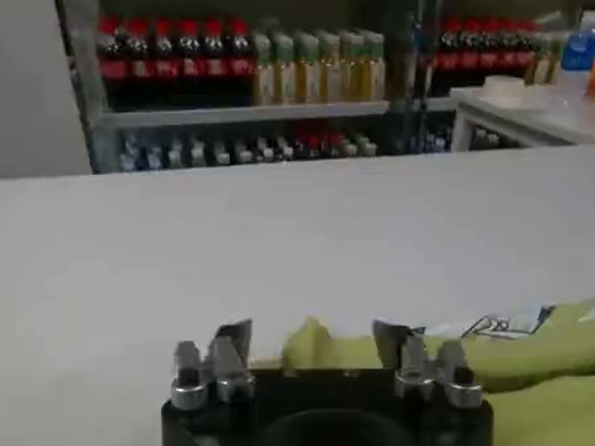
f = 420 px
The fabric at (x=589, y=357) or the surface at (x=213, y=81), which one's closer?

The fabric at (x=589, y=357).

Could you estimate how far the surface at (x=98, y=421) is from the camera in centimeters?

Approx. 23.6 centimetres.

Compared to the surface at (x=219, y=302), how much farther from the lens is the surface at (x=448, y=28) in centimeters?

Approx. 102.9 centimetres.

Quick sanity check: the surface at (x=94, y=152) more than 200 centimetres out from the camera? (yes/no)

No.

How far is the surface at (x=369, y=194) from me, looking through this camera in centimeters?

Approx. 52.6 centimetres.

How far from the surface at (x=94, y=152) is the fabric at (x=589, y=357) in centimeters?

Approx. 116.9 centimetres.

